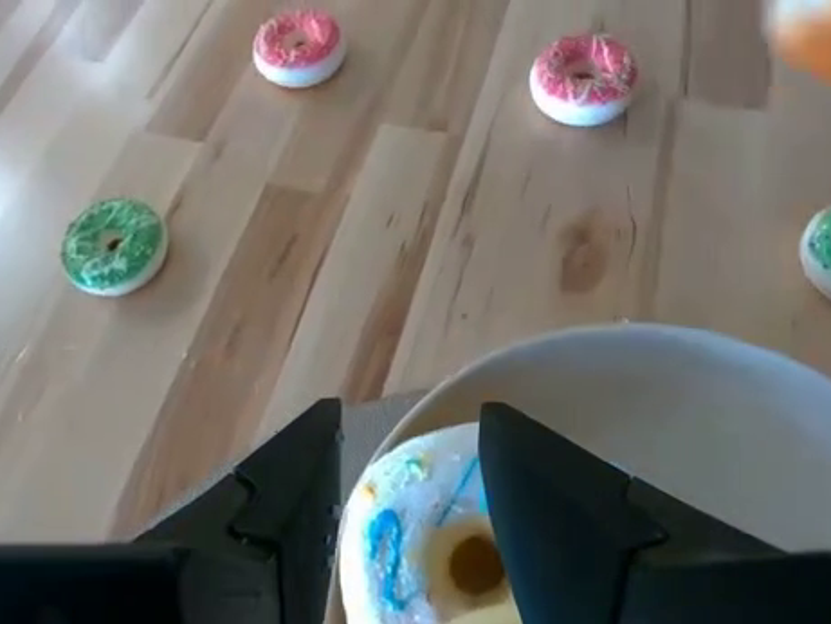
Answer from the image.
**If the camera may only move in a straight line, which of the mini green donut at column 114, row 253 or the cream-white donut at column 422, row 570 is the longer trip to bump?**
the mini green donut

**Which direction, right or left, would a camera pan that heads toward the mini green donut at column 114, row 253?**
left

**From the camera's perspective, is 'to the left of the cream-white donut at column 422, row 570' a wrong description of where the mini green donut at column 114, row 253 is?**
no

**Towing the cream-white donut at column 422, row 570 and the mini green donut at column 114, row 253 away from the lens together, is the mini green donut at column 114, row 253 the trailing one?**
no

